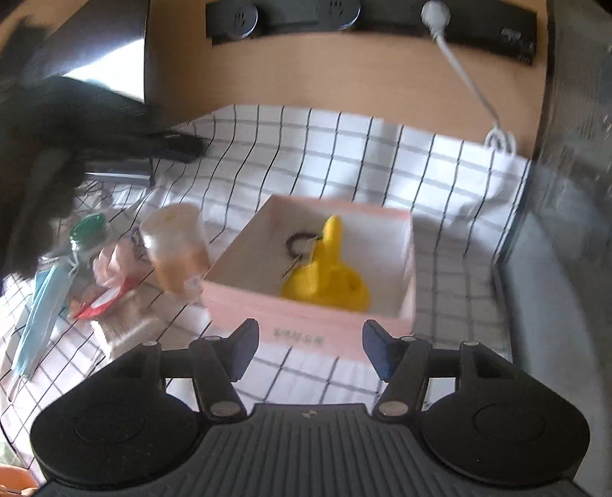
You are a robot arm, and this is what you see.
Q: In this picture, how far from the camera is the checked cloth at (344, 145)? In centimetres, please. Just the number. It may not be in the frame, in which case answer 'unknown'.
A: 37.8
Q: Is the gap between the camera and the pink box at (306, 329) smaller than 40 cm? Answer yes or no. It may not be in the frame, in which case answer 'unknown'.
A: Yes
